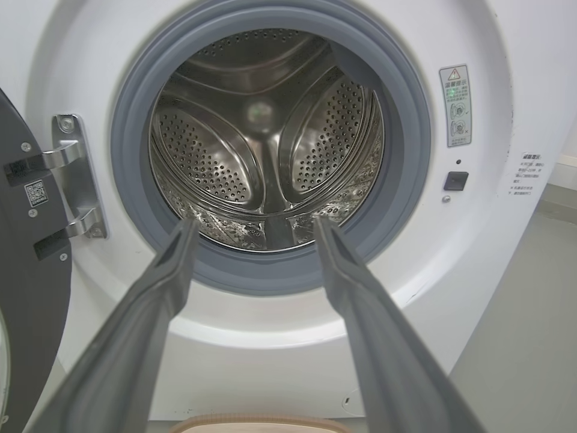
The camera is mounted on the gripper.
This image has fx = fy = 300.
Q1. Which is nearer to us in this shot, the spot at x=28, y=157 or the spot at x=202, y=287?
A) the spot at x=202, y=287 B) the spot at x=28, y=157
A1. B

Q2. From the camera, how far is the spot at x=48, y=313?
A) 6.9 inches B) 10.7 inches
A2. B

Q3. What distance is the spot at x=482, y=100 from the camera at?
A) 44.6 inches B) 12.1 inches C) 23.2 inches
A3. B

